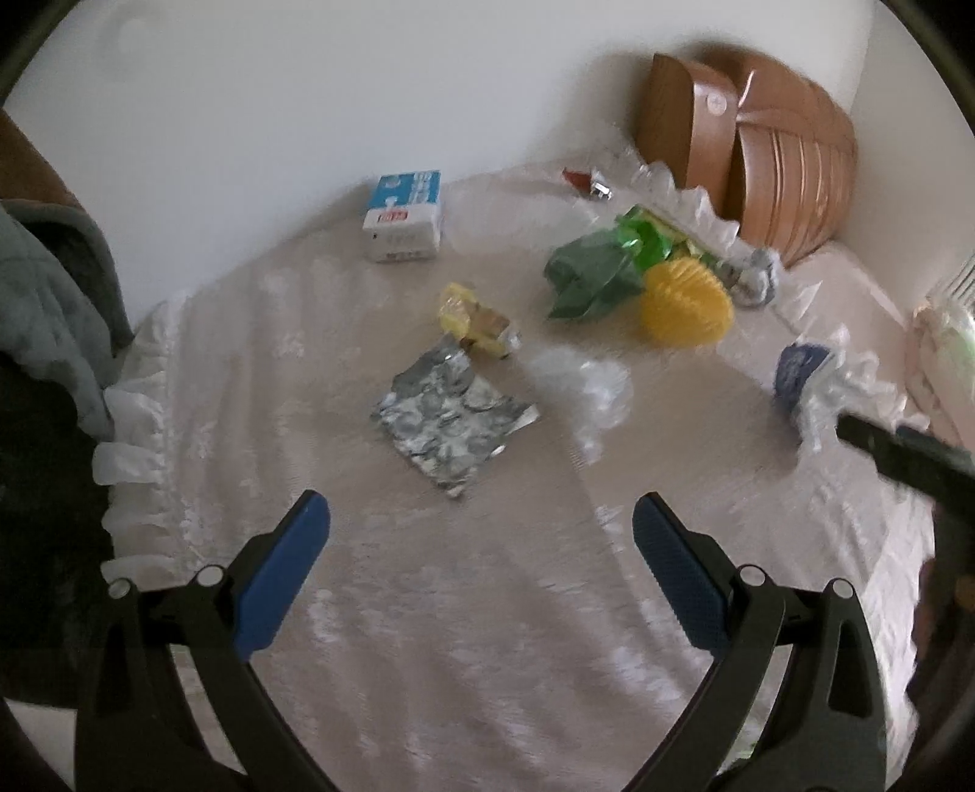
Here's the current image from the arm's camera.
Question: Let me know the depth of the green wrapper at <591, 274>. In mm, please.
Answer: 243

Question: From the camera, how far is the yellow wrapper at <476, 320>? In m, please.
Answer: 0.248

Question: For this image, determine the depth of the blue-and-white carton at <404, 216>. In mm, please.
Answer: 287

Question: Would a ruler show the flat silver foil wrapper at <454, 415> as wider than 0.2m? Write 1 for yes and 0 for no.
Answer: 0

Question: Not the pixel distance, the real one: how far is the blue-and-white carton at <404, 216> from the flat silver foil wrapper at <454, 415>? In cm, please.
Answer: 17.9

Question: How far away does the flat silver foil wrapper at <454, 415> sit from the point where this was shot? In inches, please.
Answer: 9.3

